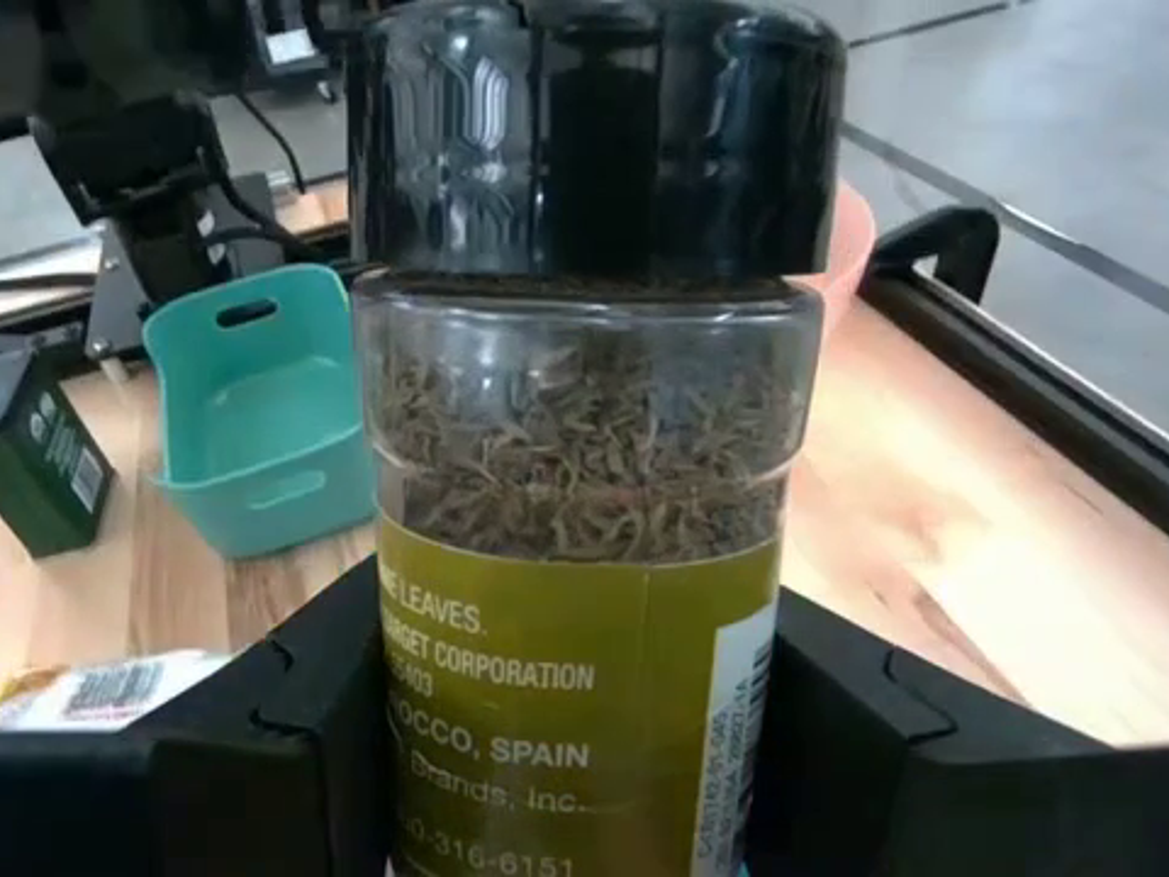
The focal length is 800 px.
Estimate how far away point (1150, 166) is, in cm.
219.3
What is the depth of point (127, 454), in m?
0.431
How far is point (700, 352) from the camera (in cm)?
5.8
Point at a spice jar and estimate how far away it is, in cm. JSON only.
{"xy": [578, 415], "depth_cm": 5.9}
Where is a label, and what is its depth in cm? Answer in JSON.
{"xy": [432, 658], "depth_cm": 6.8}
